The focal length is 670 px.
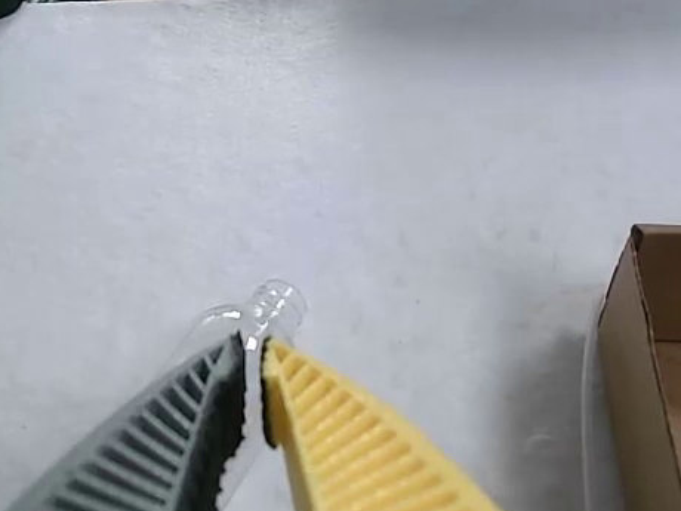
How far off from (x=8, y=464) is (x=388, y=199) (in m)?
0.207

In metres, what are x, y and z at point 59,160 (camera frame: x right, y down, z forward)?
(-0.163, -0.055, 0.376)

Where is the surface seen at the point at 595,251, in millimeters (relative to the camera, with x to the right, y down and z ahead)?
(115, -2, 312)

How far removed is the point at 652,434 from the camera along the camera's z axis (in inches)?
8.15

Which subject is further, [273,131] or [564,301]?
[273,131]

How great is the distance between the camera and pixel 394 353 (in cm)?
27.9

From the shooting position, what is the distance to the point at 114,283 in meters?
0.310

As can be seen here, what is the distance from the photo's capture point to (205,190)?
0.352 meters

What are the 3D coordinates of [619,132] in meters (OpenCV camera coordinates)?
(0.149, -0.066, 0.369)

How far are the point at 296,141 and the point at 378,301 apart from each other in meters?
0.123

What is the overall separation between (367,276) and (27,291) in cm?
16.2

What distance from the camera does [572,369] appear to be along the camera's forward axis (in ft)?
0.890

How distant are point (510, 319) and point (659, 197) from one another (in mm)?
109

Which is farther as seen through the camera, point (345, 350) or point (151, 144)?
point (151, 144)

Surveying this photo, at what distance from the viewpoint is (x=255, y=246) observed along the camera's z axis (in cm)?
32.3

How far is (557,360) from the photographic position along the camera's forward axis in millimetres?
274

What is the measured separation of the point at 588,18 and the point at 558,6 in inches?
0.93

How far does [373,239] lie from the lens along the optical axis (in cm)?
32.3

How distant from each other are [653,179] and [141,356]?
25.9cm

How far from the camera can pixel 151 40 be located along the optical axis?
0.465 meters
